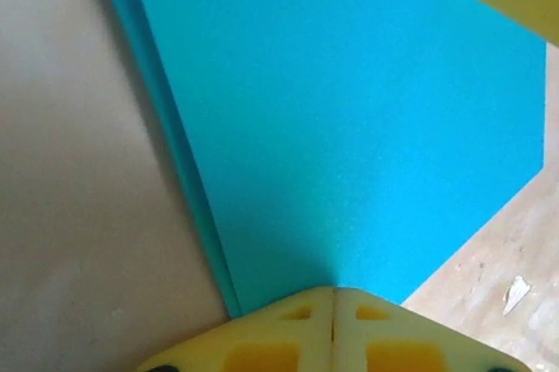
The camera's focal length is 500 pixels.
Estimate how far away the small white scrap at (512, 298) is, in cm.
15.4
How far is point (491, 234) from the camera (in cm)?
13.3
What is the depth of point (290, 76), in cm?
7.3
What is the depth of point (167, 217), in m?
0.067
